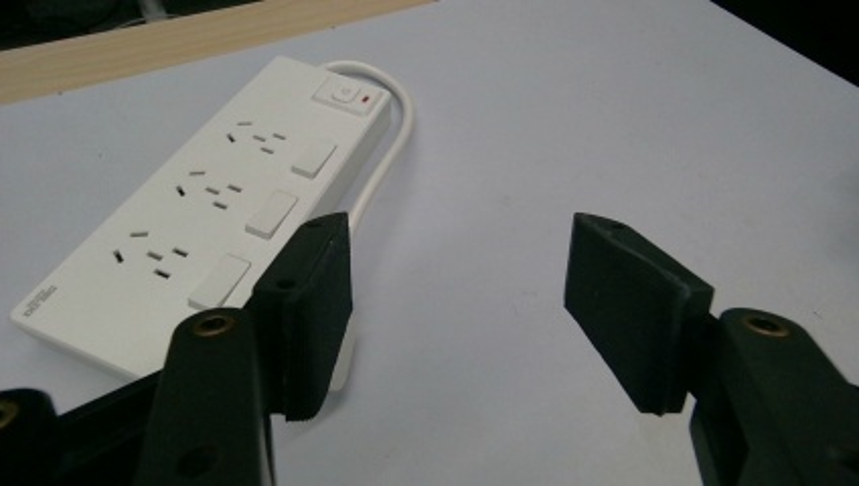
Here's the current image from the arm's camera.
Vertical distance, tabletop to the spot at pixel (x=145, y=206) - 2.2 cm
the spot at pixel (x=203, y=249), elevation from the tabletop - 2.2 cm
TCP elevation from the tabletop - 11.4 cm
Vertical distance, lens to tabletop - 20.6 cm
